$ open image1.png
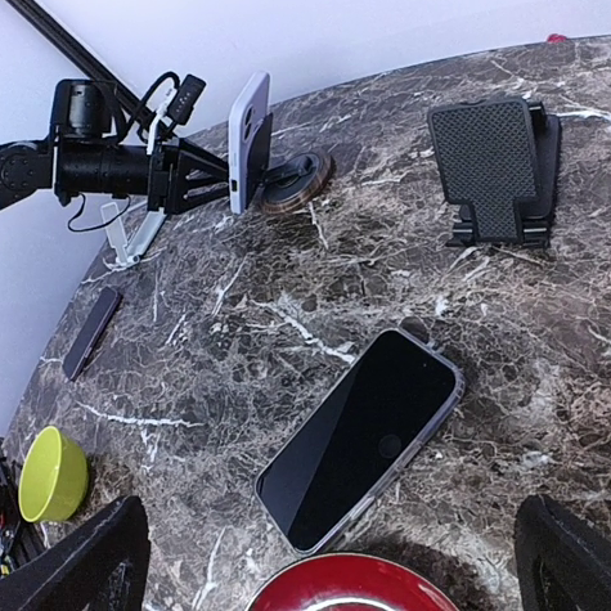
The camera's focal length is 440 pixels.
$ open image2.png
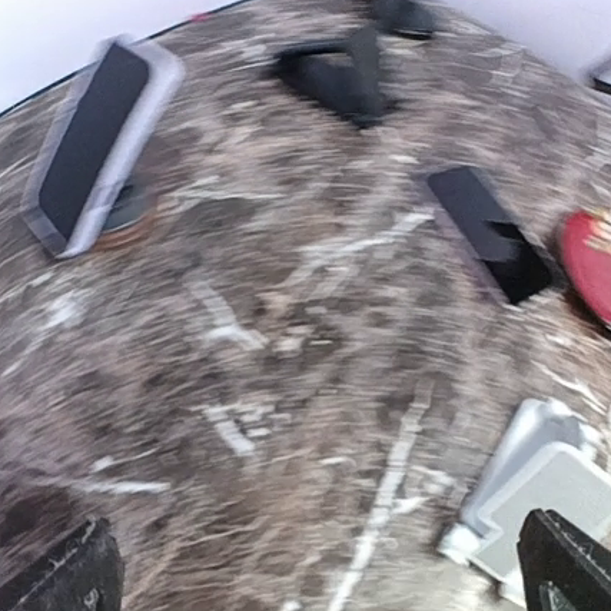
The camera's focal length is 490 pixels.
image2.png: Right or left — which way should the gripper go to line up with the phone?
left
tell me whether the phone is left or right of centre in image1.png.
right
